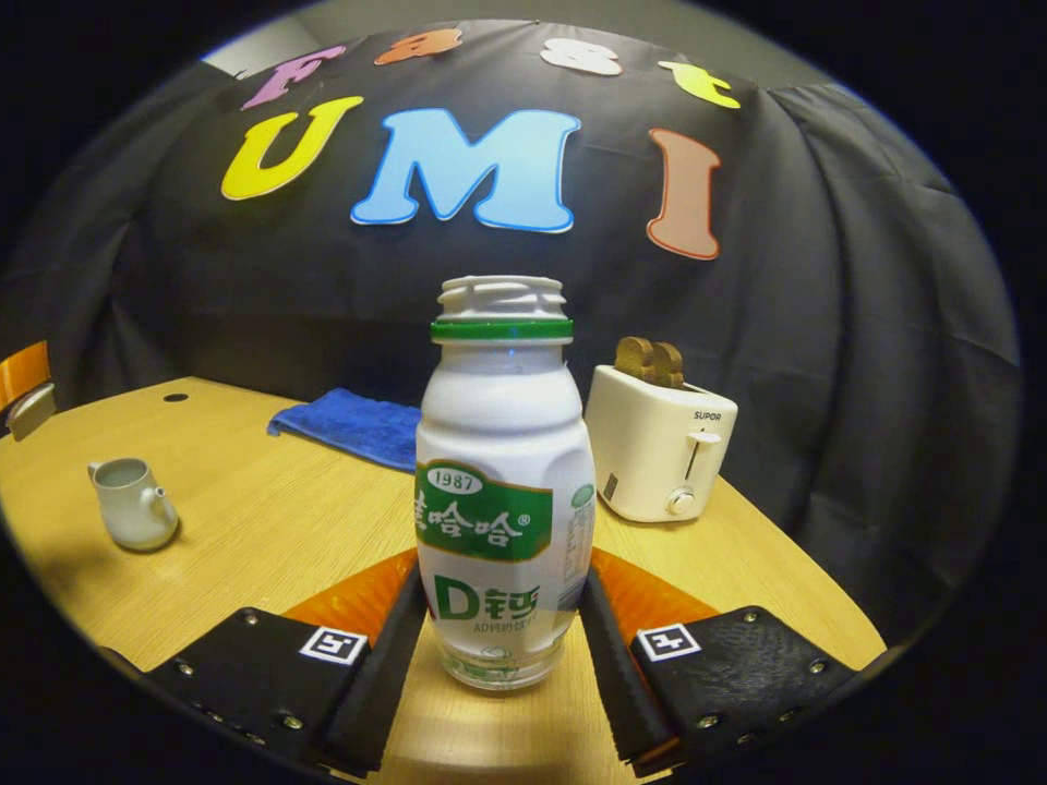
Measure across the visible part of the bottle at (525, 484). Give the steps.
Real size ≈ 5.0 cm
Edges: (414, 484), (593, 484)
Apparent size = 593 - 414 = 179 px
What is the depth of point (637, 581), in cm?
10.2
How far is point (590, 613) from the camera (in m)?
0.10
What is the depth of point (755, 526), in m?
0.33
